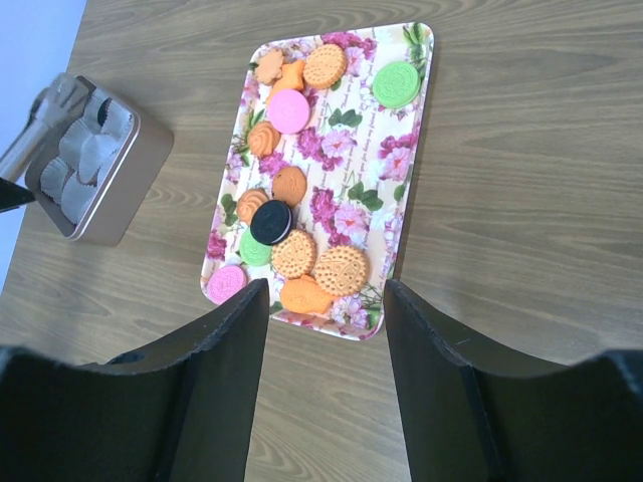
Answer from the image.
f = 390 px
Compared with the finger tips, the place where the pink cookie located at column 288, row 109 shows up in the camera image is higher.
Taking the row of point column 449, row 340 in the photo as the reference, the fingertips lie above it.
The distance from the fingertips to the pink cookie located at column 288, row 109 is 30 centimetres.
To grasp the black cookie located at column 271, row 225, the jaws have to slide left.
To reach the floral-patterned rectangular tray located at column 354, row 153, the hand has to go right.
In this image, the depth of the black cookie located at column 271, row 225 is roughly 38 centimetres.
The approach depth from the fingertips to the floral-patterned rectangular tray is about 23 centimetres.
